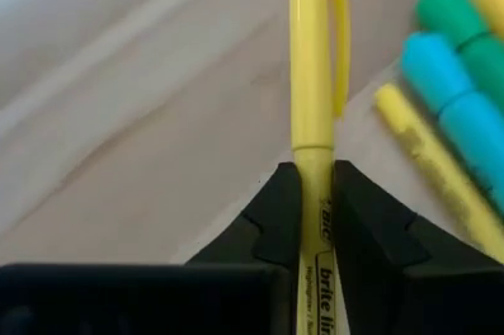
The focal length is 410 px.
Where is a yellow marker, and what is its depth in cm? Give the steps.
Position in the image: (431, 156)
Edge pixels: (436, 189), (461, 171)
Apparent size = sqrt((461 - 436)^2 + (189 - 171)^2) = 31 px
Actual size: about 1.0 cm
Depth = focal length * actual size / apparent size = 410 * 1.0 / 31 = 13.2 cm
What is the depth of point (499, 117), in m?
0.13
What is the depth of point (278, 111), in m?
0.15
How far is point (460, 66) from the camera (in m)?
0.14
